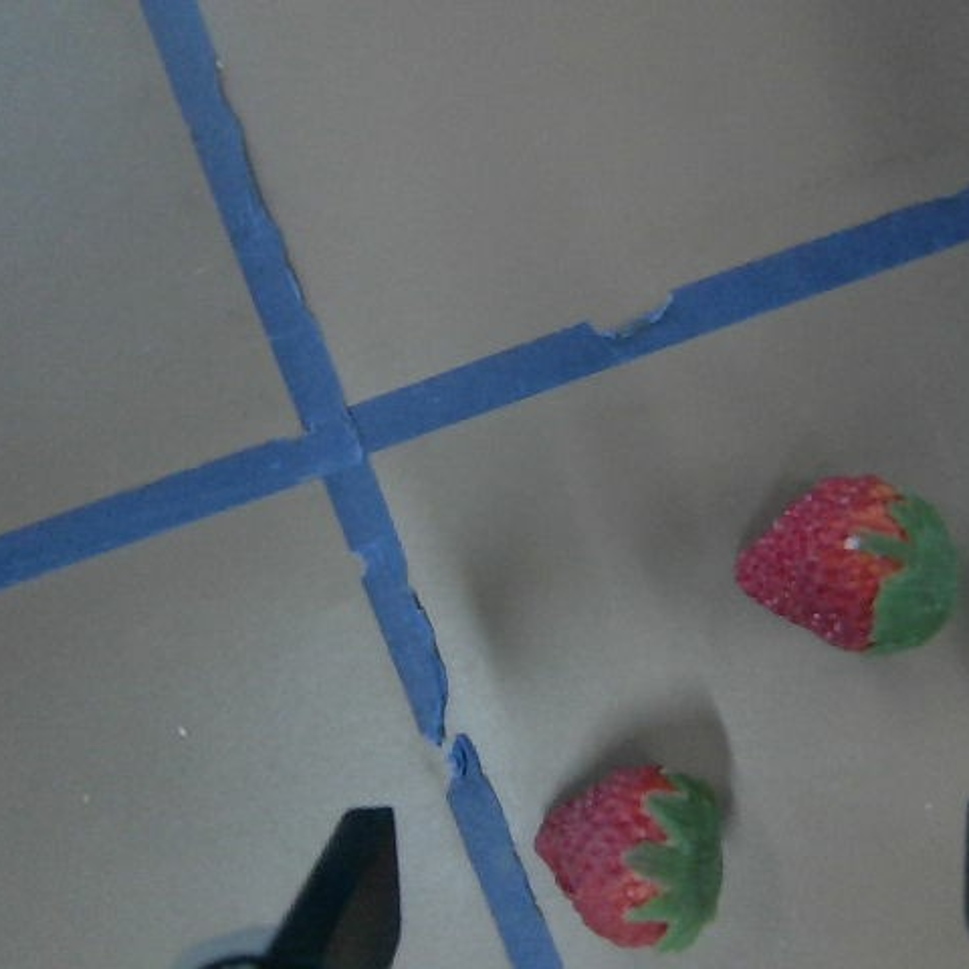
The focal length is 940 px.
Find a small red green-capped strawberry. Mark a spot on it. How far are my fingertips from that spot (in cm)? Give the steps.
Where the fingertips would meet: pixel (675, 825), depth ≈ 16.0 cm
Small red green-capped strawberry: pixel (630, 848), depth ≈ 16.5 cm
Forward = object depth - fingertip depth = 16.5 - 16.0 = 0.5 cm
Right of the fingertips ≈ -0.8 cm
Down from the fingertips ≈ 0.6 cm
Straight-line distance = sqrt(forward^2 + right^2 + down^2) = sqrt(0.5^2 + (-0.8)^2 + 0.6^2) = 1.1 cm
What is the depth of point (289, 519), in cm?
18.4
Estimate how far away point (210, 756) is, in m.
0.190
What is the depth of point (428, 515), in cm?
18.3
